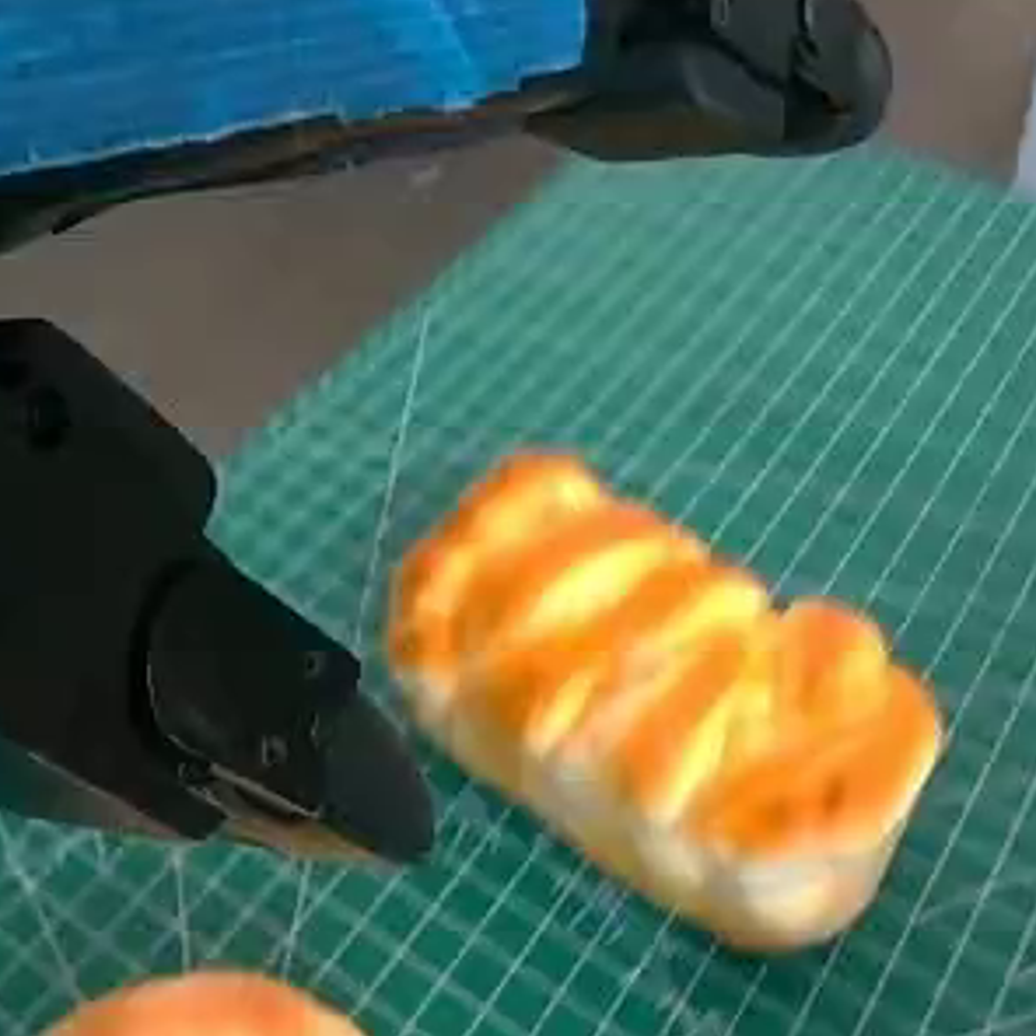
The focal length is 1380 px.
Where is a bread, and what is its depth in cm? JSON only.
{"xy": [726, 750], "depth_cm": 23.6}
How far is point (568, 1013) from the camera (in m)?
0.24
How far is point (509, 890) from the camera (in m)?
0.26
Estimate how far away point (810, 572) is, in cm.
31.5
